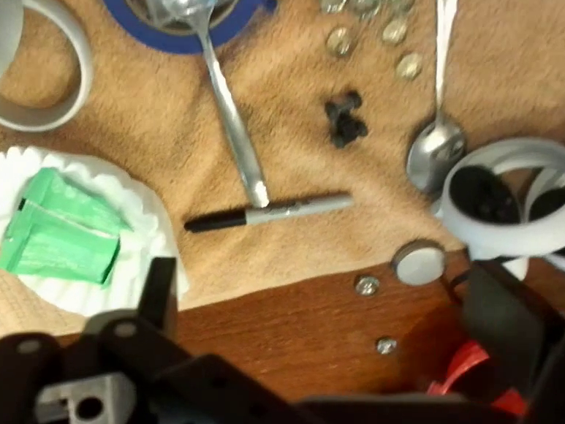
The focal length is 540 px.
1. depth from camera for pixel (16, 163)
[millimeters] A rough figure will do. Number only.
361
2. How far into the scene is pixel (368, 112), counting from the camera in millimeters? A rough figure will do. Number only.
407
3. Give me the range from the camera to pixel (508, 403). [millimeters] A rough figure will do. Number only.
549
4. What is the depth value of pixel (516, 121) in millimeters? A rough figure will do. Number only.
419
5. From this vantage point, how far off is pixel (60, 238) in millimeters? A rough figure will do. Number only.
398
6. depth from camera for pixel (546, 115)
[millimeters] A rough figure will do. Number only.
417
